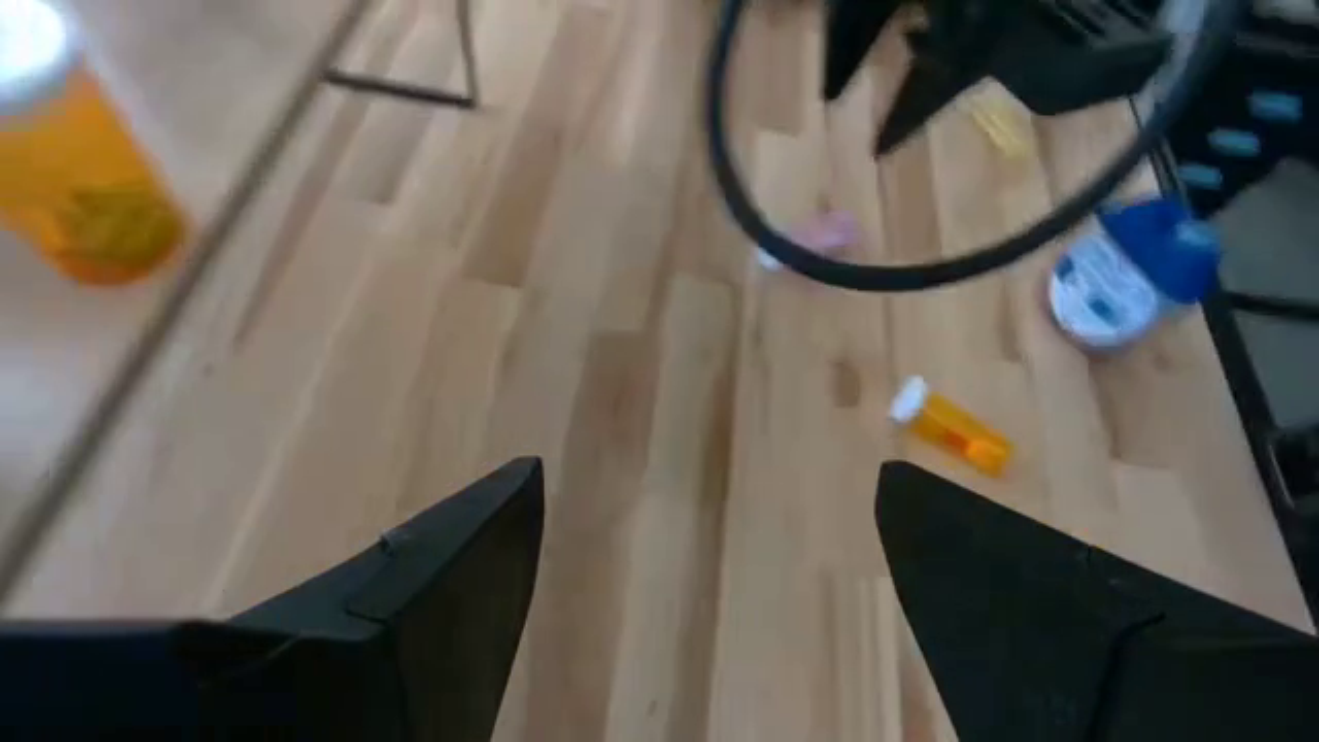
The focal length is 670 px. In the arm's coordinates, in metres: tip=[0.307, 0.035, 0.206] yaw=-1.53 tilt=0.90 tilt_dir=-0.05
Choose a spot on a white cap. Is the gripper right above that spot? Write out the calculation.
White cap: at (909, 402)
Where the gripper would land: (633, 678)
Gap right in the image ~ 0.151 m
Gap up in the image ~ 0.142 m
Image right, in the arm's axes = (cos(yaw), sin(yaw)) = (cos(-1.53), sin(-1.53)) = (0.041, -0.999)
Image up, in the arm's axes = (-sin(yaw), cos(yaw)) = (0.999, 0.041)
Move = gap right * image right + gap up * image up = 0.151 * (0.041, -0.999) + 0.142 * (0.999, 0.041) = (0.148, -0.145) m
New position = tip + move = (0.307, 0.035) + (0.148, -0.145) = (0.455, -0.110) m
Length of the move = sqrt(0.148**2 + (-0.145)**2) = 0.207 m
Lined up (within 0.02 m)? 0.207 >= 0.02, so no
